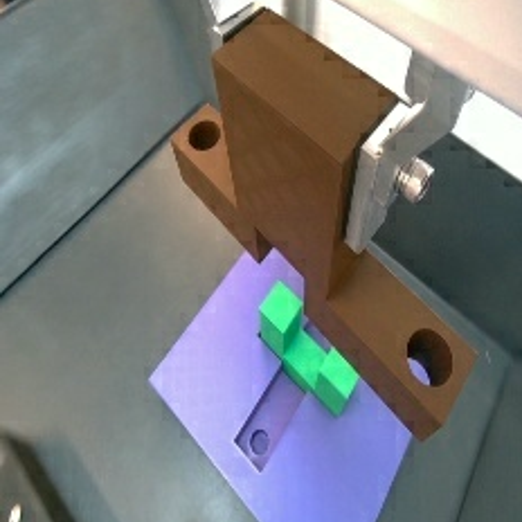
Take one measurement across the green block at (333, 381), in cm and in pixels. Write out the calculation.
Real size ≈ 3.1 cm
Endpoints: (317, 373), (351, 390)
Apparent size = √((351 - 317)² + (390 - 373)²) = 38 px
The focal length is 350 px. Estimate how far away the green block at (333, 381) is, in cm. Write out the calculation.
Distance from the camera = focal length · real size / apparent size = 350 · 3.1 / 38 = 28.6 cm
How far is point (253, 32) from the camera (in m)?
0.132
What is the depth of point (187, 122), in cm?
21.8
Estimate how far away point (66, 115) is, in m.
0.477
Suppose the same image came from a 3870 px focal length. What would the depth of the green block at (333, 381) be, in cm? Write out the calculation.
Distance from the camera = focal length · real size / apparent size = 3870 · 3.1 / 38 = 315.7 cm
